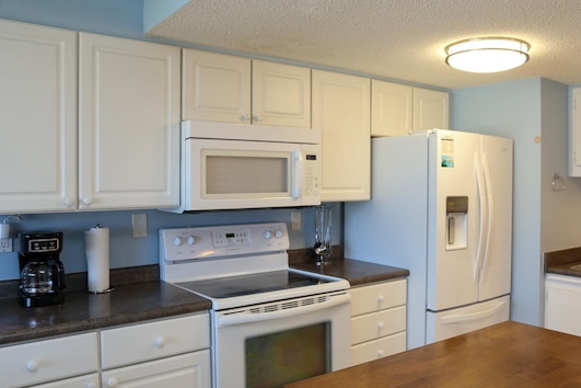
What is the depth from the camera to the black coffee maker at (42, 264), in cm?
227.9
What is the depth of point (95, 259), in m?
2.523
